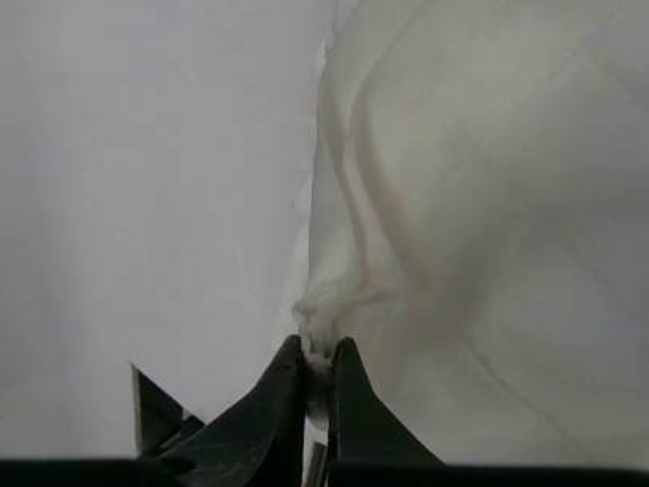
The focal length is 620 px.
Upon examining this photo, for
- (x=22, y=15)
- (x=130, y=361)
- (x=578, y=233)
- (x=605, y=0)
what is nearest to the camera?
(x=605, y=0)

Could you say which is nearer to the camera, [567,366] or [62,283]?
[567,366]

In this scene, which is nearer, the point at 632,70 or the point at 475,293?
the point at 632,70

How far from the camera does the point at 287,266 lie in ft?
0.84

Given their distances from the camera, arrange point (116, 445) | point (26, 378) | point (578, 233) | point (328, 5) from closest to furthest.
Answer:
point (578, 233)
point (328, 5)
point (116, 445)
point (26, 378)

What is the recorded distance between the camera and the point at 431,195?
0.20 meters

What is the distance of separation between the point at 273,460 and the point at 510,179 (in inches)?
5.16

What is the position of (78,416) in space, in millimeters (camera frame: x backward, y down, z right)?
(-452, 127, -179)

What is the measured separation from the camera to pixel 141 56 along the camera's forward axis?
0.859ft

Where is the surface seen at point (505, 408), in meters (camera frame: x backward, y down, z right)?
(-0.211, 0.058, 0.063)

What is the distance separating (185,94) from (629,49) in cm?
16.6

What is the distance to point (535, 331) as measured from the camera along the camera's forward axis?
0.20m

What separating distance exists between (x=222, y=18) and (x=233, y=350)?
152mm

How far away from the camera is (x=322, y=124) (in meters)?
0.21

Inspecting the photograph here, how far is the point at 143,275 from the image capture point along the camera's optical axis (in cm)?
32.5

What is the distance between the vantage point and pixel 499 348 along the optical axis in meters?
0.20

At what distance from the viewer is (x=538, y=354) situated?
0.20 m

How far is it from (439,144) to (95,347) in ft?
0.92

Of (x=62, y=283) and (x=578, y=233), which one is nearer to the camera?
(x=578, y=233)

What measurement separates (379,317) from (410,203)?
0.04m

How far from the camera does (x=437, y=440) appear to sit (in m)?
0.23

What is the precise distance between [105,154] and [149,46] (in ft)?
0.23

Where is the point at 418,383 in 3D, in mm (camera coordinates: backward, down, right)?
(-225, 51, 35)
